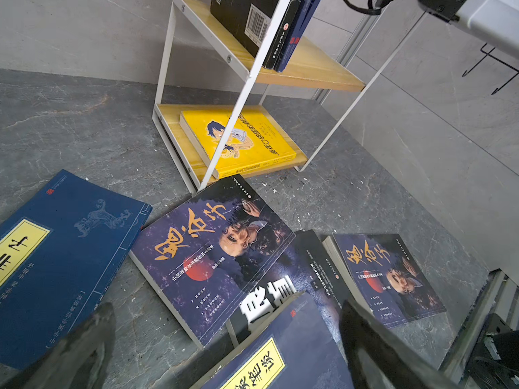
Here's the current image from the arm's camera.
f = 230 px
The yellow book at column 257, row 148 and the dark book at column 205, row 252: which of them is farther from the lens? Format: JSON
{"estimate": "yellow book"}
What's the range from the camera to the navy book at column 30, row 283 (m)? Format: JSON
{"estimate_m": 0.225}
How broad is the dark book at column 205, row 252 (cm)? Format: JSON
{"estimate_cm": 14.5}
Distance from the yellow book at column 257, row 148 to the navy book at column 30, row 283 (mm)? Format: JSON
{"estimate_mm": 373}
